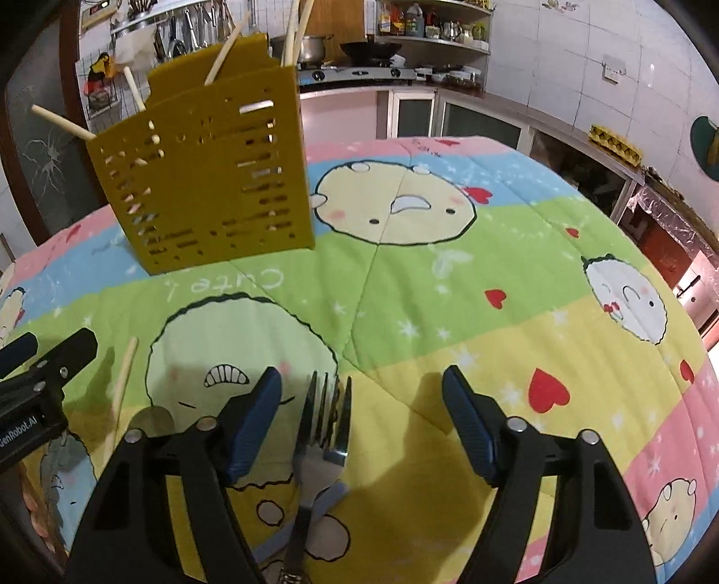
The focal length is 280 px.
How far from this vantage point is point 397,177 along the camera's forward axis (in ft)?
0.827

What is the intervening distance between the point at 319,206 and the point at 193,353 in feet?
0.511

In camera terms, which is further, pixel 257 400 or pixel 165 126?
pixel 165 126

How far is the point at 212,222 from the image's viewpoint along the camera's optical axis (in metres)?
0.168

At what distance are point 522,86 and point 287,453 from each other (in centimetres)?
199.4

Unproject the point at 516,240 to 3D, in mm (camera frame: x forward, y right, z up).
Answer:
(190, 121, 43)

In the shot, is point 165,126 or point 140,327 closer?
point 165,126

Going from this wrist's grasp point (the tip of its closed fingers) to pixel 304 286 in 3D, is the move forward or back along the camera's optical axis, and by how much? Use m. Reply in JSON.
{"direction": "forward", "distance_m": 0.042}

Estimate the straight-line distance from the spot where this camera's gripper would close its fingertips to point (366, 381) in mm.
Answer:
5

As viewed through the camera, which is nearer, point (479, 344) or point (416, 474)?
point (416, 474)

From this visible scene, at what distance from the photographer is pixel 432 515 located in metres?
0.085

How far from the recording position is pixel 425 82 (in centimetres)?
119.9

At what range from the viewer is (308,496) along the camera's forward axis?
93mm

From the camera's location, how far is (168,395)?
4.59 inches

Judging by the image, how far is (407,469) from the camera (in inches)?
3.96

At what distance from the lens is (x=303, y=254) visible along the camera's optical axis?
192 millimetres

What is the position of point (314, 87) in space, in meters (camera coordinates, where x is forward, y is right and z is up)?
(0.877, -0.187, 0.835)

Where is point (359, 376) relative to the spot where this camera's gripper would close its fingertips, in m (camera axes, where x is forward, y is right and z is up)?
(0.002, -0.002, -0.003)

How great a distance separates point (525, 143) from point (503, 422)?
1.289m

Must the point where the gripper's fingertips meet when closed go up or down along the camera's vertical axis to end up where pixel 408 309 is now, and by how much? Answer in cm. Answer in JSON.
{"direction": "up", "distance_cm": 2.9}

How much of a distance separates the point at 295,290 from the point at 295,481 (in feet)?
0.361

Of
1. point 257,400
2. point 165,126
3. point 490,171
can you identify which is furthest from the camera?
point 490,171

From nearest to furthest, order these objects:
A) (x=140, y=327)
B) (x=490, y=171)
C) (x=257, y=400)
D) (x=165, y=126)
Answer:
(x=257, y=400), (x=165, y=126), (x=140, y=327), (x=490, y=171)

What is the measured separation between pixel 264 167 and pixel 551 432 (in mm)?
217

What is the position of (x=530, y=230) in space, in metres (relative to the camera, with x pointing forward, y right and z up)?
(0.199, 0.144, 0.055)

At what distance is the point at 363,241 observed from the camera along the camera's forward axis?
0.194 meters
